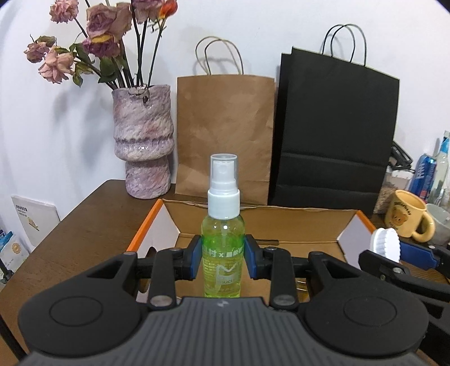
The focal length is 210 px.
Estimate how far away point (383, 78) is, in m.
0.286
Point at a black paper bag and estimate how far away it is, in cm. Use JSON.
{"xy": [336, 113], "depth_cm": 33.6}
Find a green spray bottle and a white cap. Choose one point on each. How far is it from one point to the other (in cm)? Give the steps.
Green spray bottle: pixel (222, 228), depth ≈ 13.4 cm
White cap: pixel (224, 194), depth ≈ 13.1 cm
Gap across the image ≈ 2.1 cm
Depth gap = 13.4 - 13.1 = 0.3 cm
Straight-line distance = √(gap across the image² + depth gap²) = √(2.1² + 0.3²) = 2.1 cm
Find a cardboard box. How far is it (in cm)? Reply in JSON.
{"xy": [338, 233], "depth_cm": 33.0}
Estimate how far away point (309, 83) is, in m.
0.322
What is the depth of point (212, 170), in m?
0.131
